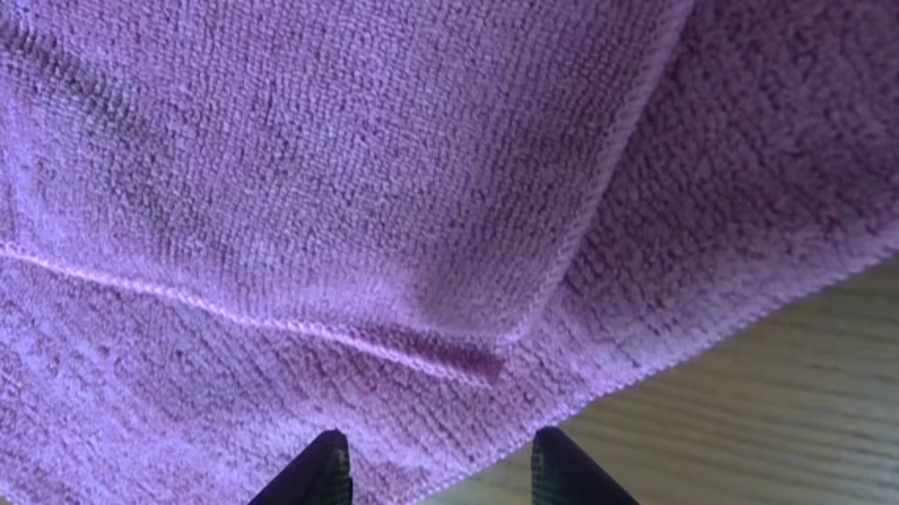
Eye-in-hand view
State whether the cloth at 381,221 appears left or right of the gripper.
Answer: left
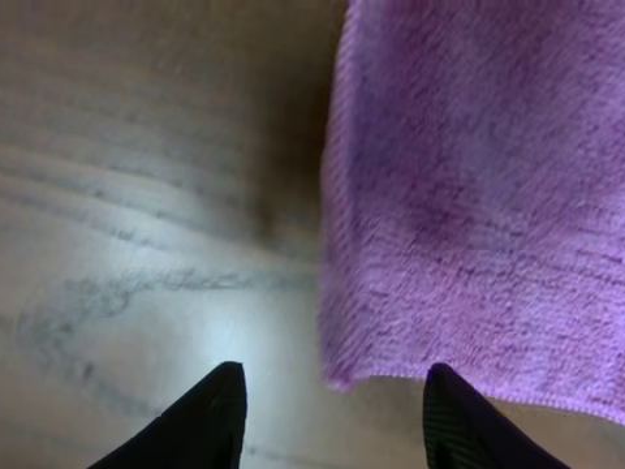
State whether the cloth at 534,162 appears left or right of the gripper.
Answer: right
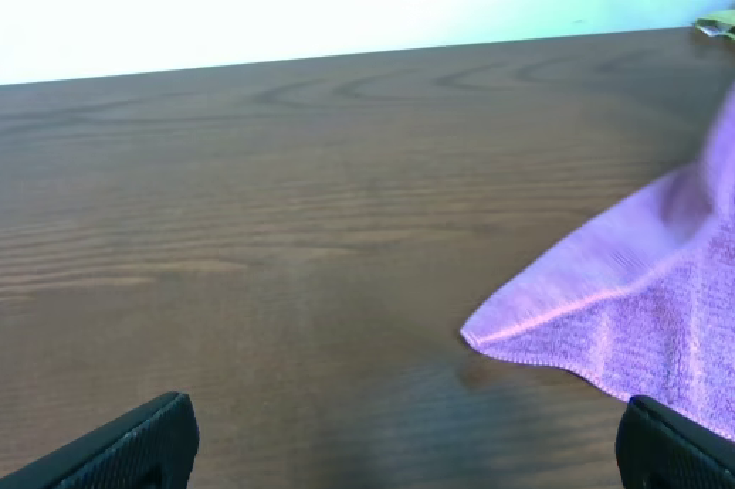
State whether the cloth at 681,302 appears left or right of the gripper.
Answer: right
